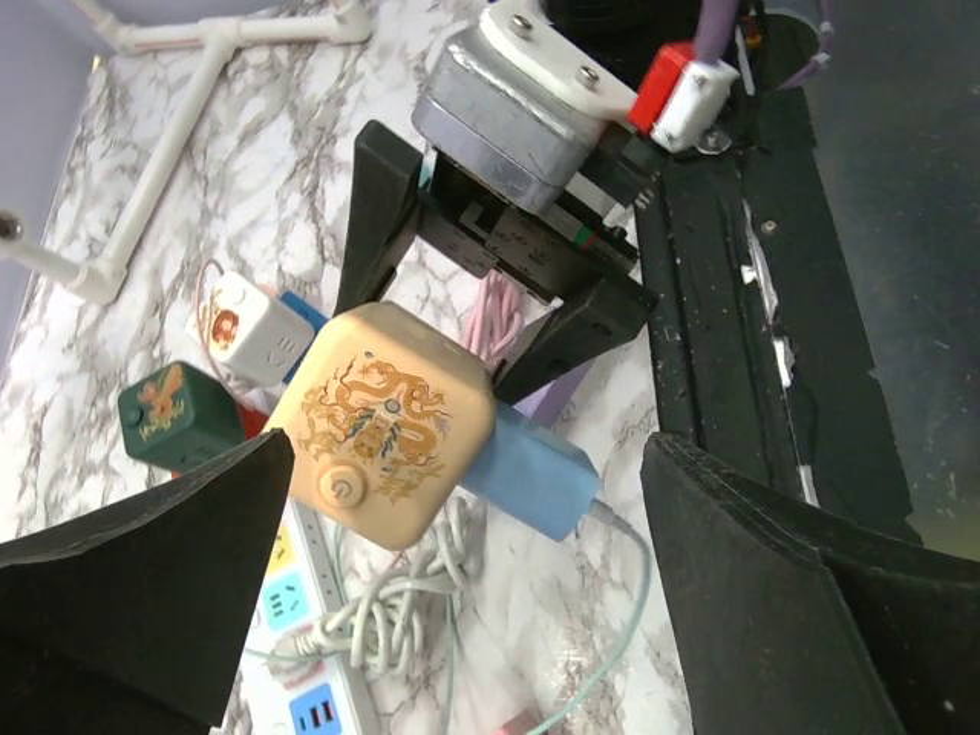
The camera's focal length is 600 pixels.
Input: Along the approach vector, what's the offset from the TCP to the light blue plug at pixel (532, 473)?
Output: roughly 17 mm
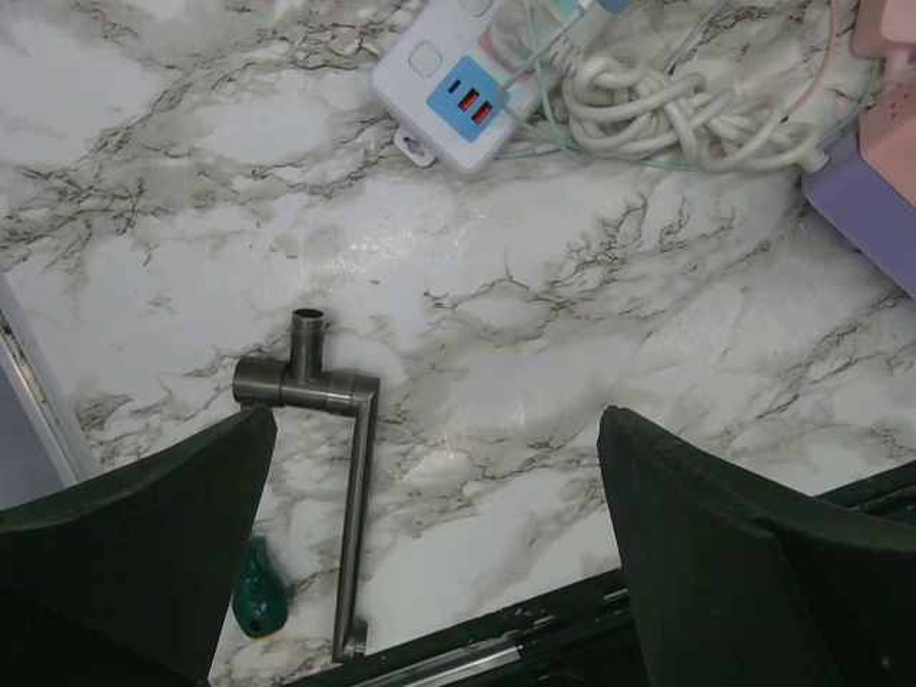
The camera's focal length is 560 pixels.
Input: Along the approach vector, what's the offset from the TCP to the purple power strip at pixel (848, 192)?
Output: roughly 172 mm
